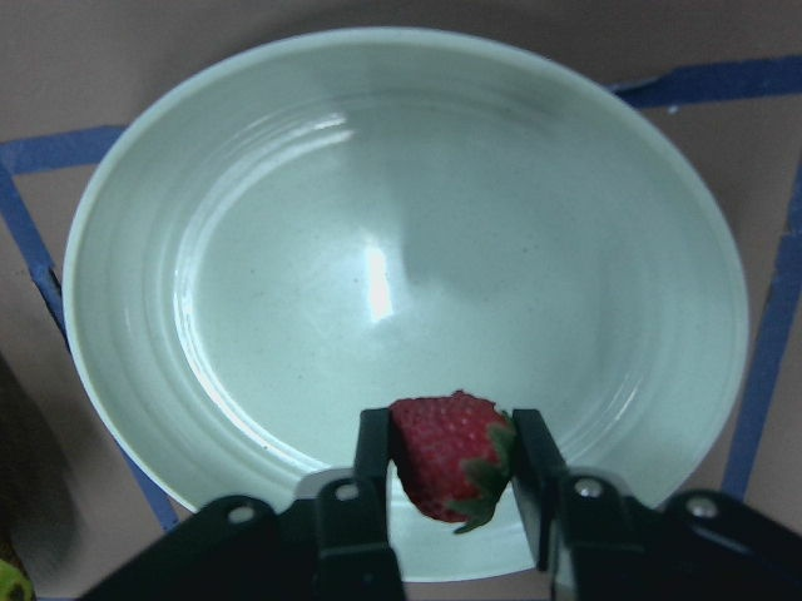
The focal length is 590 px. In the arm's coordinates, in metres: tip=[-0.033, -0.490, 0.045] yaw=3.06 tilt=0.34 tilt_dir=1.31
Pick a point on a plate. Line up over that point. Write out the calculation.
Plate: at (355, 219)
Spot straight below the gripper: (455, 353)
Error right in the image ≈ -0.029 m
Error up in the image ≈ 0.048 m
Image right, in the arm's axes = (cos(yaw), sin(yaw)) = (cos(3.06), sin(3.06)) = (-0.997, 0.082)
Image up, in the arm's axes = (-sin(yaw), cos(yaw)) = (-0.082, -0.997)
Move = error right · image right + error up · image up = -0.029 · (-0.997, 0.082) + 0.048 · (-0.082, -0.997) = (0.025, -0.050) m
Goal = tip + move = (-0.033, -0.490) + (0.025, -0.050) = (-0.008, -0.540) m
Distance to move = √(0.025² + (-0.050)²) = 0.056 m
Lined up before moving (within 0.02 m)? 0.056 ≥ 0.02, so no
